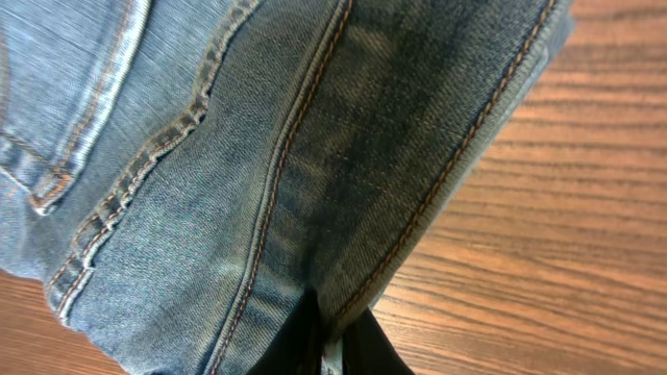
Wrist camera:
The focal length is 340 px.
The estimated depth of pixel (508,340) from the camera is 0.19 m.
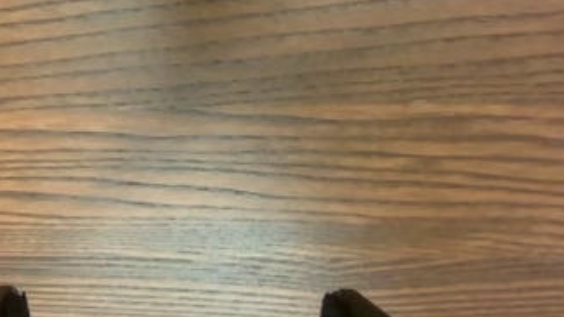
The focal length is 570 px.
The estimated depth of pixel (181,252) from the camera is 0.26 m.
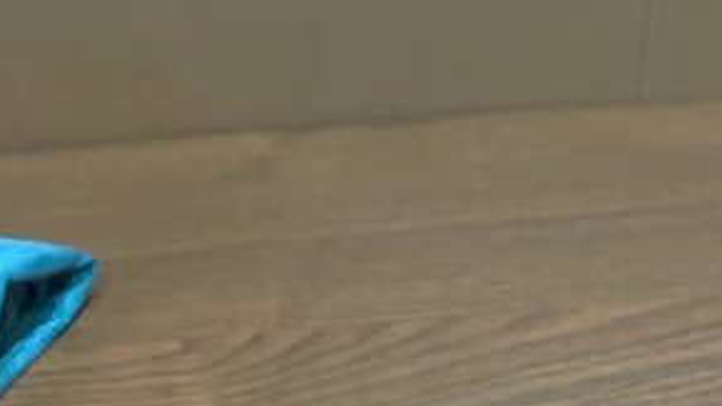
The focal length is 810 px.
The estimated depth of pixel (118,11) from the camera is 0.58 m.
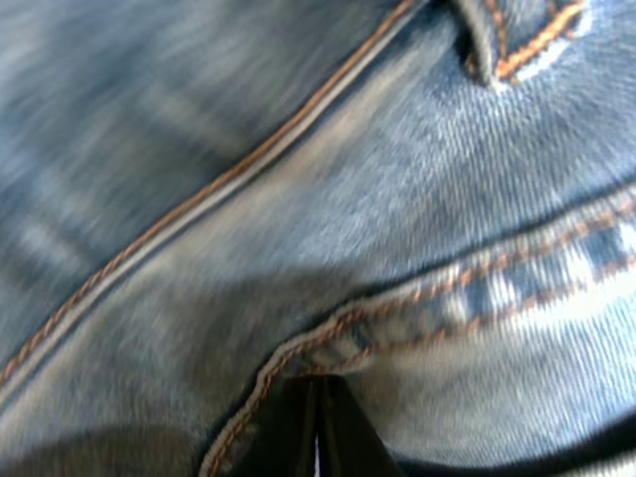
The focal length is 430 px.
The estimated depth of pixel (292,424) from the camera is 0.07 m.
